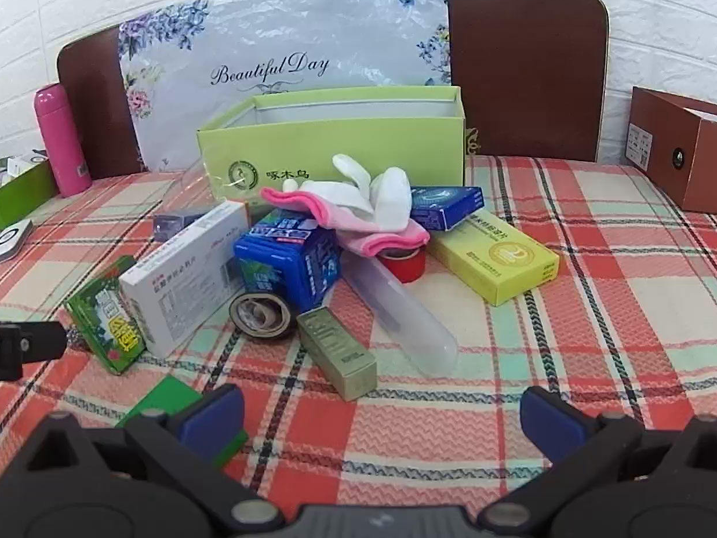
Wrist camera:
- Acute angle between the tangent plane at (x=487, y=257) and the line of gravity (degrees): 88°
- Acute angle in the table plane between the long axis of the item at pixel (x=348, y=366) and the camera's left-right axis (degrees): 58°
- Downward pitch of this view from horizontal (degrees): 34°
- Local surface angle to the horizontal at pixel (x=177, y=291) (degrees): 88°
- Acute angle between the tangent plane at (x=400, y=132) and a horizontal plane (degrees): 90°
